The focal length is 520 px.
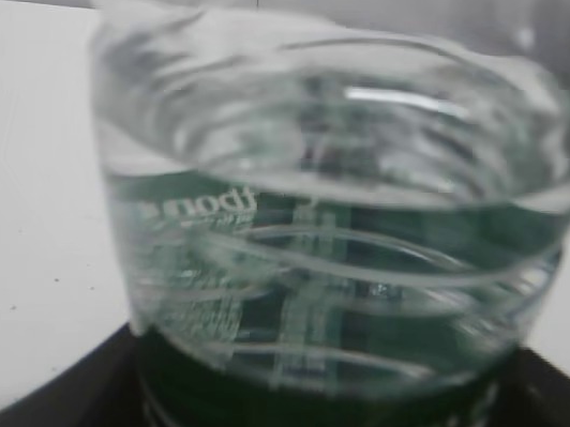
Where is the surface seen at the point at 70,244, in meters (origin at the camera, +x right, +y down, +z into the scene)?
(-0.065, 0.009, 0.163)

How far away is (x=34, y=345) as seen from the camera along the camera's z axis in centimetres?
13.1

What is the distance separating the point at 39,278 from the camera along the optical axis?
14.9 centimetres

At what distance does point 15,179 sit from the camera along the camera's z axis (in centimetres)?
18.4

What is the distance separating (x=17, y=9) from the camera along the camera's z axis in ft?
1.04

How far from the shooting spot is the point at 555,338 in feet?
0.56

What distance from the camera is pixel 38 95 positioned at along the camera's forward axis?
0.773 feet

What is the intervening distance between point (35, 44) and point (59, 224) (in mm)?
155

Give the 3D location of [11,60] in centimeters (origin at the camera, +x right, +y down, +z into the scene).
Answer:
(-13.2, -7.4, 25.8)

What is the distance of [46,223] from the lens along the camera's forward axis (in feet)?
0.56

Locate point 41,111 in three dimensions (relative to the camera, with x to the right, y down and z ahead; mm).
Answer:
(-102, -43, 225)

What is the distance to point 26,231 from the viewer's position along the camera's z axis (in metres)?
0.17

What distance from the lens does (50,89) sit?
243 mm
